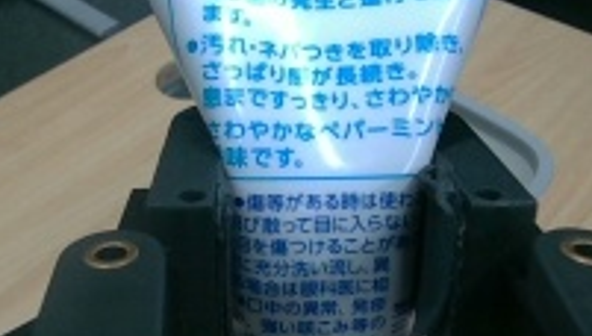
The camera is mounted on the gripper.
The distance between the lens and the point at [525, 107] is 18.1 inches.
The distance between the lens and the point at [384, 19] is 3.5 inches.
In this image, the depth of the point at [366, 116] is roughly 3.5 inches.
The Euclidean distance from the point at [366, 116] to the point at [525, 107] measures 15.8 inches.
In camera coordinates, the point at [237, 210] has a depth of 3.6 inches.
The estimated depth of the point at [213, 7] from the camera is 3.4 inches.
